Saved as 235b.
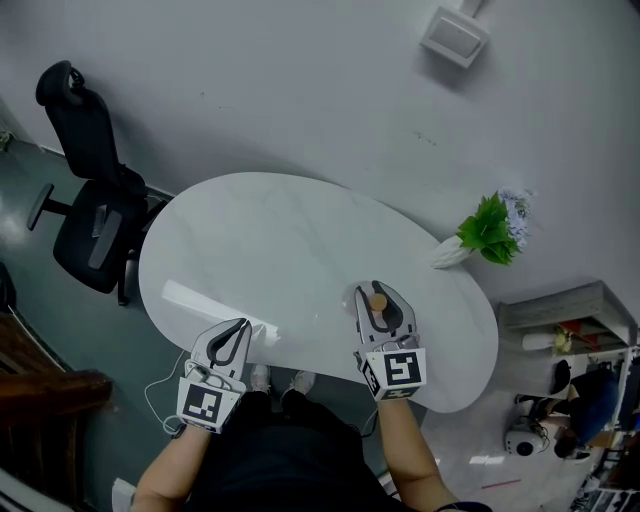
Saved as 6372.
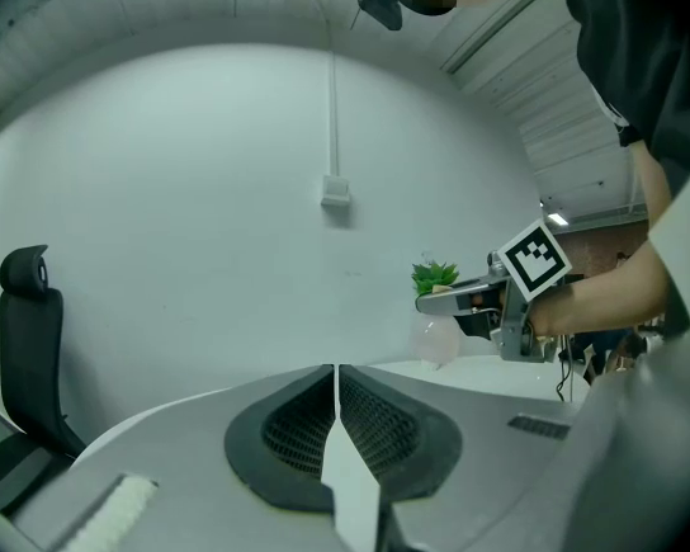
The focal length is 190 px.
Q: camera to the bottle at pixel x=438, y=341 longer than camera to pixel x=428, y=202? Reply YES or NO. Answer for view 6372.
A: NO
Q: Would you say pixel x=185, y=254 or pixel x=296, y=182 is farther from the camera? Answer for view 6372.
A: Pixel x=296, y=182.
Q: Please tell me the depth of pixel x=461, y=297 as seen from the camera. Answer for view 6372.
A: Approximately 21.8 centimeters.
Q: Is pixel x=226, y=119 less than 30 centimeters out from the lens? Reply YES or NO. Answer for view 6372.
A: NO
